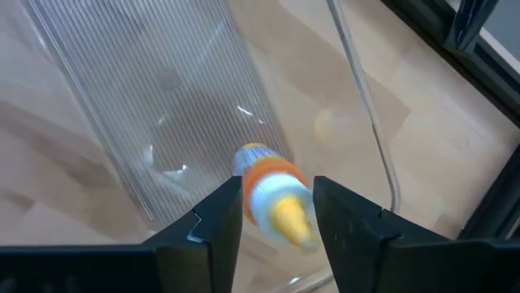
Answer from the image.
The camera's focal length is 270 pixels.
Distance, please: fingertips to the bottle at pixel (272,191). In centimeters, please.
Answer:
That's about 0.5 centimeters.
